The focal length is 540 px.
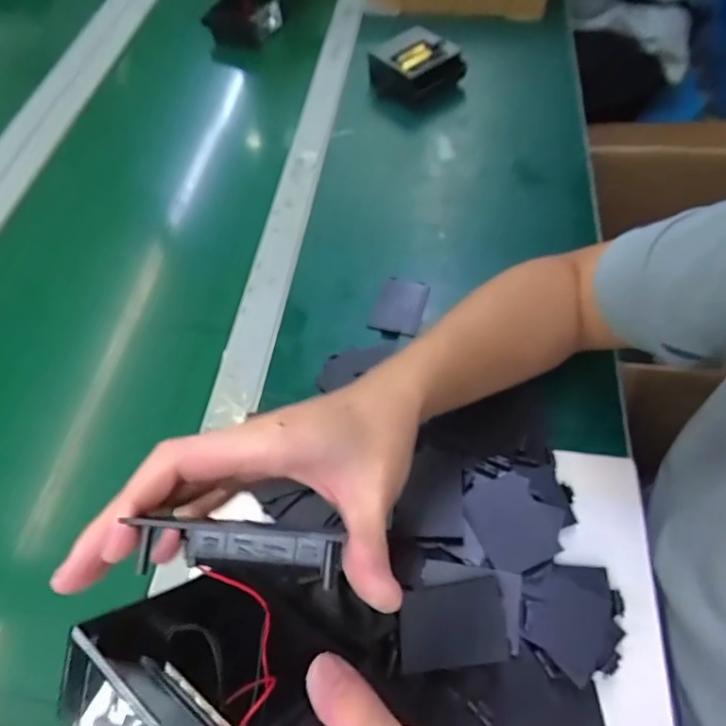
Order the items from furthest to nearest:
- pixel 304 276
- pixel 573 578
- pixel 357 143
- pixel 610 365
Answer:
pixel 357 143, pixel 304 276, pixel 610 365, pixel 573 578

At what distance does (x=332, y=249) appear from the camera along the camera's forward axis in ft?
1.772

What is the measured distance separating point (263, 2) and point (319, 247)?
524mm

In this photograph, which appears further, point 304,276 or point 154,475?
point 304,276

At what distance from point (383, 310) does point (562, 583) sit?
0.268 meters

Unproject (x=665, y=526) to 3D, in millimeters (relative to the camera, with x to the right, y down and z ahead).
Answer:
(209, 113, 373)

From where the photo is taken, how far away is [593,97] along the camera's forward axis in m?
1.122

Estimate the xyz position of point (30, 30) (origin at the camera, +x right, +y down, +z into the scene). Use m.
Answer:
(-0.632, -0.632, 1.022)

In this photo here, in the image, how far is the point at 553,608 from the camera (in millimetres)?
339

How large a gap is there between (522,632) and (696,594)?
103 millimetres

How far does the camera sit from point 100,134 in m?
1.392

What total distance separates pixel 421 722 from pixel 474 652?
4.7 centimetres

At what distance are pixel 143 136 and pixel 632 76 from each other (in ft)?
3.876

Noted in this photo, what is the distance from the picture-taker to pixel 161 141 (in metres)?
1.441

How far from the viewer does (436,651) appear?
0.993 ft

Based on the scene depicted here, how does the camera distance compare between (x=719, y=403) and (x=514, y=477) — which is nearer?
(x=719, y=403)

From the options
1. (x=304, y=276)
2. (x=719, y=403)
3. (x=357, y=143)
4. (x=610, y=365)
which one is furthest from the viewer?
(x=357, y=143)

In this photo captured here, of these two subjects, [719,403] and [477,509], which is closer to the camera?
[719,403]

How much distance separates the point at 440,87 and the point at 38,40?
0.859m

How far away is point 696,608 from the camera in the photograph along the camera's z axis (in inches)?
12.35

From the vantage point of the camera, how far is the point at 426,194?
1.856 ft

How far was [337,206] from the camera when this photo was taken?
1.841ft

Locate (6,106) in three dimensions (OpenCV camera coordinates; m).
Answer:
(-0.729, -0.524, 1.098)
